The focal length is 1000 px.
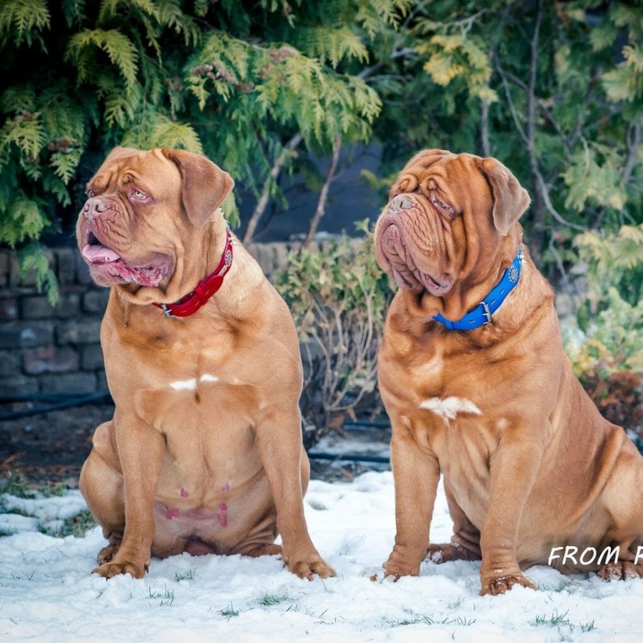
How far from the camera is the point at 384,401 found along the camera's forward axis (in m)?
3.50

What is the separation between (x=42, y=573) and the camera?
3.73m

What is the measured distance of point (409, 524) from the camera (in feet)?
11.5

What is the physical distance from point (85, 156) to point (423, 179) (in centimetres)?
314

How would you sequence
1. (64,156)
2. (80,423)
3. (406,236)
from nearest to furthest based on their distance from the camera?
(406,236)
(64,156)
(80,423)

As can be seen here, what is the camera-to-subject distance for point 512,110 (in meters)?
7.34

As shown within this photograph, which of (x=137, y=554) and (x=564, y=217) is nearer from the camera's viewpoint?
(x=137, y=554)

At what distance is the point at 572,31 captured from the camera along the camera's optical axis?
752cm

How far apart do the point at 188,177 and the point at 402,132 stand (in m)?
4.47

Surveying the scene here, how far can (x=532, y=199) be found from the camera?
7605 millimetres

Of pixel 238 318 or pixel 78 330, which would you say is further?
pixel 78 330

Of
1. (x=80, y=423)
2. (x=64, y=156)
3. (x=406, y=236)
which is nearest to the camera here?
(x=406, y=236)

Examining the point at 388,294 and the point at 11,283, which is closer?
the point at 388,294

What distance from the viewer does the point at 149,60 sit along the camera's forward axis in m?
5.46

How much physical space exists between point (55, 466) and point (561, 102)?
4.69 m

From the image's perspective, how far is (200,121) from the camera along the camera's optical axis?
18.8ft

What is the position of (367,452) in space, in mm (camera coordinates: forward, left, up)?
(6207, -283, -815)

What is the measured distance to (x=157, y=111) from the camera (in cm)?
556

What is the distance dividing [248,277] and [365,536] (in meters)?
1.28

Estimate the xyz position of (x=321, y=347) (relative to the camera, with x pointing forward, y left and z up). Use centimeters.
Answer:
(592, 0, -15)

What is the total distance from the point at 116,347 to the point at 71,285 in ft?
12.6

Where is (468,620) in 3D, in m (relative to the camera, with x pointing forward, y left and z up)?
(3.02, -0.44, -0.90)

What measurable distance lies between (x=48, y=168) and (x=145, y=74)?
78 cm
